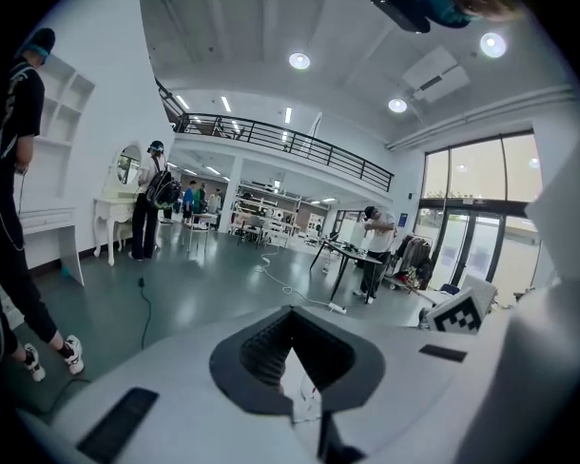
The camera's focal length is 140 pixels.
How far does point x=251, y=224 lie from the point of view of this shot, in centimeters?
369 centimeters.
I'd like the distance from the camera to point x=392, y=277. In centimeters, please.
341 centimeters.
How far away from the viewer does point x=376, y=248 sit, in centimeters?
211 centimeters.
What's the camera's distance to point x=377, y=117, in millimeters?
3877 millimeters.
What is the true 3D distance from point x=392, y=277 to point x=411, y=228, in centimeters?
155 centimeters.
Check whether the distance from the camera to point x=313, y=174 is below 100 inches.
Nope.
